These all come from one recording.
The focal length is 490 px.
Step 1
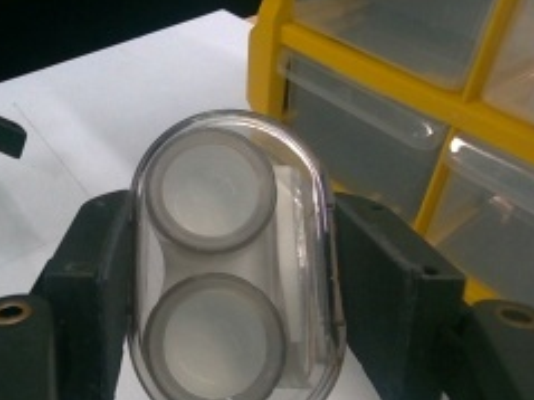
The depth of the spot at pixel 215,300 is 8 centimetres.
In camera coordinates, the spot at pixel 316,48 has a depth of 29 centimetres.
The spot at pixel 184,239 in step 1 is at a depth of 8 centimetres.
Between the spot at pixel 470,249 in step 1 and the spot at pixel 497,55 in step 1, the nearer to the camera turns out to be the spot at pixel 497,55 in step 1.
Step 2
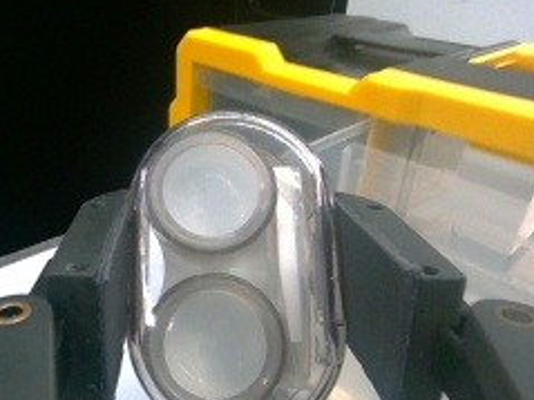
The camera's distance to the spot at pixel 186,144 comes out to 9 centimetres.
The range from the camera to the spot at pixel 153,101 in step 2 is 145 centimetres.
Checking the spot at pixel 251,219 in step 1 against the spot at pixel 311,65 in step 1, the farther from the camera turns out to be the spot at pixel 311,65 in step 1.
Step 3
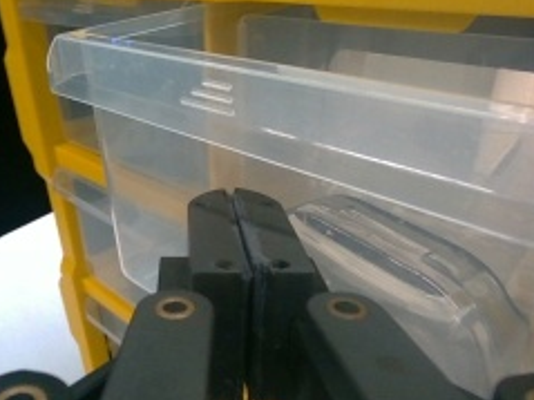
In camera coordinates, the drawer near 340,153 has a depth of 9 centimetres.
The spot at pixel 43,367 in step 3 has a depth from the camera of 39 centimetres.
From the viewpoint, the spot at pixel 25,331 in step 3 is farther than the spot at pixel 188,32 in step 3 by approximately 26 centimetres.
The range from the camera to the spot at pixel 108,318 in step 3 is 30 centimetres.
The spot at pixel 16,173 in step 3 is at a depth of 123 centimetres.
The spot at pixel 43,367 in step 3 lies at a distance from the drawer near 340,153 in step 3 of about 39 centimetres.
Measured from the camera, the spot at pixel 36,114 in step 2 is 120 centimetres away.
